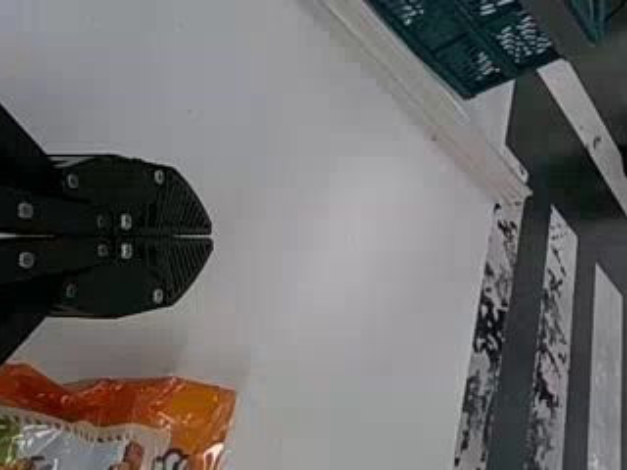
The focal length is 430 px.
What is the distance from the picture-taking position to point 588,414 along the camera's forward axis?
2389 mm

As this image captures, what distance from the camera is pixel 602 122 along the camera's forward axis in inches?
133.69

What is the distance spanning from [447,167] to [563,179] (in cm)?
263.3

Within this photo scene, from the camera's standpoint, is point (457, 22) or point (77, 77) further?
point (457, 22)

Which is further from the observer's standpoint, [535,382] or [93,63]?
[535,382]

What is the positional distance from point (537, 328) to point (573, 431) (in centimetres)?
65.1

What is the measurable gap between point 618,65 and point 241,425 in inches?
204.71

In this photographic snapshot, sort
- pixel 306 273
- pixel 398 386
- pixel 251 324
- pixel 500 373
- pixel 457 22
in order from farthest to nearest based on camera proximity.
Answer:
pixel 500 373
pixel 457 22
pixel 398 386
pixel 306 273
pixel 251 324

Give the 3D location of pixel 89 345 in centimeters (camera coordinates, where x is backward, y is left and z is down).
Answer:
(-24.2, 12.3, 6.1)

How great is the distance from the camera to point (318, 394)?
33.0 cm

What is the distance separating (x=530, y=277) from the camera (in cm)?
216.4

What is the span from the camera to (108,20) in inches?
10.78

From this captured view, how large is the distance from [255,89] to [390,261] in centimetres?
19.6

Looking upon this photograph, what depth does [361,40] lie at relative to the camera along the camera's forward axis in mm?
403

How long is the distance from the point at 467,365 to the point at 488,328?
61.12 inches

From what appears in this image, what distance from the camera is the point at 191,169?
0.960 feet

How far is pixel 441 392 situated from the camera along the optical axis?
0.423m

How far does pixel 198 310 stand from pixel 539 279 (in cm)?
236.4

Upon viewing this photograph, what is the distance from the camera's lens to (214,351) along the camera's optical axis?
285 millimetres

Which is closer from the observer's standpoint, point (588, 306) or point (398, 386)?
point (398, 386)

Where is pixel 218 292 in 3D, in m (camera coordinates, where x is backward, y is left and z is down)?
(-0.292, 0.063, 0.039)

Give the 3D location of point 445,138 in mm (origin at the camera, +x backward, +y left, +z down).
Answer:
(-478, -152, -111)

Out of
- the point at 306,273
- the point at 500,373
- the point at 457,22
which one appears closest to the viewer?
the point at 306,273
